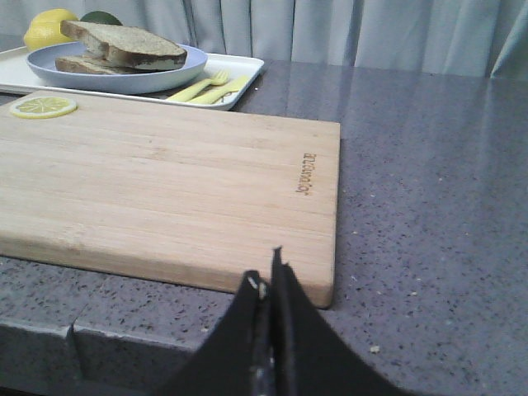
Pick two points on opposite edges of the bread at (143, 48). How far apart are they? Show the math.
True size ≈ 12.7 cm
Edge pixels: (81, 41), (186, 53)
Size in pixels = sqrt((186 - 81)^2 + (53 - 41)^2) = 106 px
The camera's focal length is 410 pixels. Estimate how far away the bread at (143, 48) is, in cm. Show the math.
Distance = focal length * true size / size in pixels = 410 * 12.7 / 106 = 49.1 cm
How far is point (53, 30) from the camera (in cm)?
60.8
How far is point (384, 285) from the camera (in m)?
0.229
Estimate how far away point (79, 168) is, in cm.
29.6
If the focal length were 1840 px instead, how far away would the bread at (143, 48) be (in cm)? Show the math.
Distance = focal length * true size / size in pixels = 1840 * 12.7 / 106 = 220.5 cm
